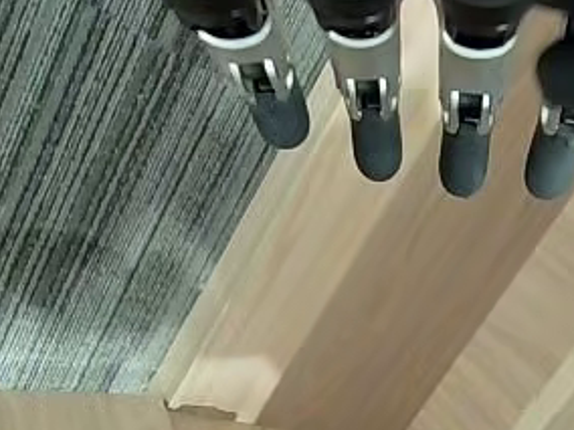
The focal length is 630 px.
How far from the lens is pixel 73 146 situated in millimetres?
618

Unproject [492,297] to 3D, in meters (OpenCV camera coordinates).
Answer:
(0.243, 0.094, 0.727)

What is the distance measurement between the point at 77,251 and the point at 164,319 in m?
0.10

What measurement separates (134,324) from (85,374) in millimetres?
74

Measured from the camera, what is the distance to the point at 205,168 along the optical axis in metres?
0.65

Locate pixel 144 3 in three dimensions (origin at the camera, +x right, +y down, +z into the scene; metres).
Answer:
(-0.107, -0.164, 0.593)

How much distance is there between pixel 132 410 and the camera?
0.65 m

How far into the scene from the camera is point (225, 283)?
0.65 metres

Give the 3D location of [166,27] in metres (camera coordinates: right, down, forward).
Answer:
(-0.093, -0.150, 0.602)

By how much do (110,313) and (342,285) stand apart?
0.23 metres

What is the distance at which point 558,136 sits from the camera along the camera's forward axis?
6.04 inches

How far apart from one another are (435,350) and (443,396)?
6.9cm

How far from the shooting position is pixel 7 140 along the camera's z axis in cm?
60.4

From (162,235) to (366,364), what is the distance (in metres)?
0.26

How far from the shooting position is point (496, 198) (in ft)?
2.20

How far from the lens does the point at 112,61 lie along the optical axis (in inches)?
23.71

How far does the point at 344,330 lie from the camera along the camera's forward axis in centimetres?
68.2

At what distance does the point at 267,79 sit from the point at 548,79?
0.10 metres

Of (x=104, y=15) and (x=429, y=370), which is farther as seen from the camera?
(x=429, y=370)
